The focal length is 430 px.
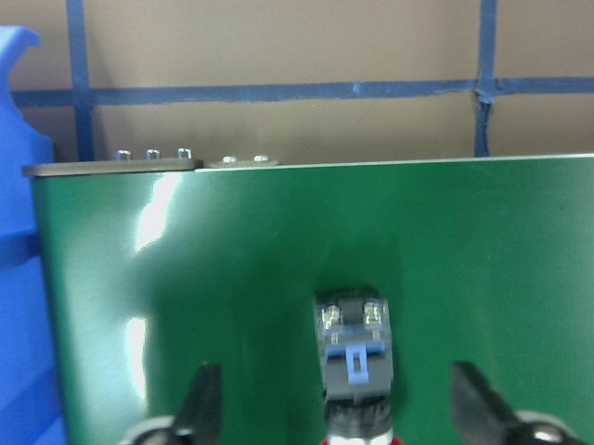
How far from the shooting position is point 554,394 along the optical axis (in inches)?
8.64

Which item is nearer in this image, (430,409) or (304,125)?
(430,409)

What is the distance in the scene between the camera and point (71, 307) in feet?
0.698

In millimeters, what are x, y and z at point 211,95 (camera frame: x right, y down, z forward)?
(-62, -90, 301)

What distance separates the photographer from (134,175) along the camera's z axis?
21.1cm

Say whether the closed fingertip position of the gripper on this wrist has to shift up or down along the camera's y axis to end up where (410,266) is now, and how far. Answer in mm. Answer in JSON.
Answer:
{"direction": "up", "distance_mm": 36}

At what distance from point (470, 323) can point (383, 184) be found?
83 mm

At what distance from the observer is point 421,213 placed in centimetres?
21.6

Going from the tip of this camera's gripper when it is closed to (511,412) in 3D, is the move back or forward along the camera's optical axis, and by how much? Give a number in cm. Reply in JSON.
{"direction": "back", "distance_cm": 4.4}

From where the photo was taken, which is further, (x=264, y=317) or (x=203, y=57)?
(x=203, y=57)

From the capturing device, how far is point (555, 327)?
217 millimetres

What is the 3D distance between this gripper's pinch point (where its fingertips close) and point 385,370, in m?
0.046

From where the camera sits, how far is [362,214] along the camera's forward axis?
0.712ft

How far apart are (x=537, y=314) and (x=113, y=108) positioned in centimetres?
29.0

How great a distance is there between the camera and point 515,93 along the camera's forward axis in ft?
0.996

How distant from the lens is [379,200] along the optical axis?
0.711ft

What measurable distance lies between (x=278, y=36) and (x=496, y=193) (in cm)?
18.1

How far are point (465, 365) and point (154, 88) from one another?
0.261 metres

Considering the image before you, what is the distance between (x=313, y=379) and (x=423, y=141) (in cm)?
18.2

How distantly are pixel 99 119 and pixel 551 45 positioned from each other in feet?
1.046

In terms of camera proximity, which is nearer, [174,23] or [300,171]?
[300,171]

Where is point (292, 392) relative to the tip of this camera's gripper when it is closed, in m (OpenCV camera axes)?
(-0.016, 0.030, 0.063)

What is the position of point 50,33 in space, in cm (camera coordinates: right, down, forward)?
(-16.9, -12.9, 29.0)

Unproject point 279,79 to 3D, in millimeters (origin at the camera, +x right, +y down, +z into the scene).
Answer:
(-14, -102, 301)

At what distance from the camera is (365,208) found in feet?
0.712
